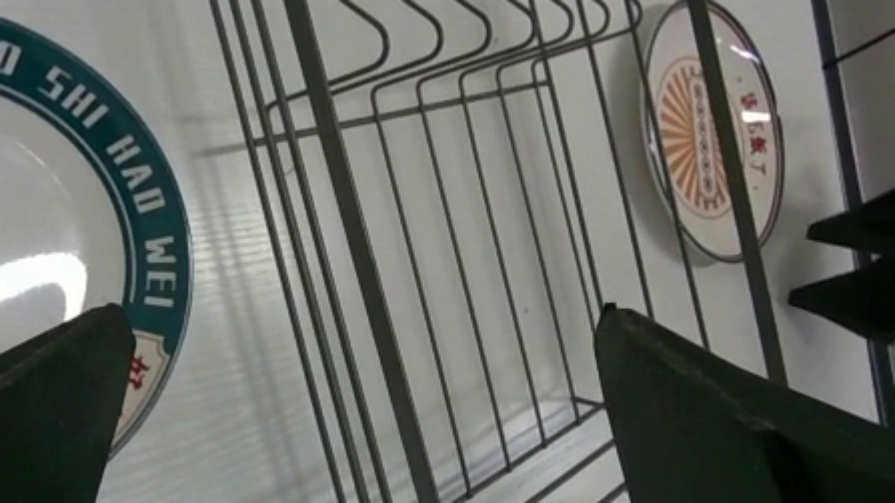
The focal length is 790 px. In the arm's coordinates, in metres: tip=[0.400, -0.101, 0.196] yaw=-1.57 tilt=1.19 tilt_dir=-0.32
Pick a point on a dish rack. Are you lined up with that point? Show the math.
Dish rack: pixel (393, 47)
Going straight down, the gripper lands at: (67, 358)
Gap right in the picture: about 0.149 m
Gap up in the picture: about 0.163 m
Picture right, in the arm's axes = (cos(yaw), sin(yaw)) = (cos(-1.57), sin(-1.57)) = (0.001, -1.000)
Picture up, in the arm's axes = (-sin(yaw), cos(yaw)) = (1.000, 0.001)
Move = gap right * picture right + gap up * picture up = 0.149 * (0.001, -1.000) + 0.163 * (1.000, 0.001) = (0.163, -0.149) m
Target = tip + move = (0.400, -0.101) + (0.163, -0.149) = (0.563, -0.250) m
Length of the move = sqrt(0.163^2 + (-0.149)^2) = 0.221 m
Lined up (within 0.02 m)? 0.221 >= 0.02, so no
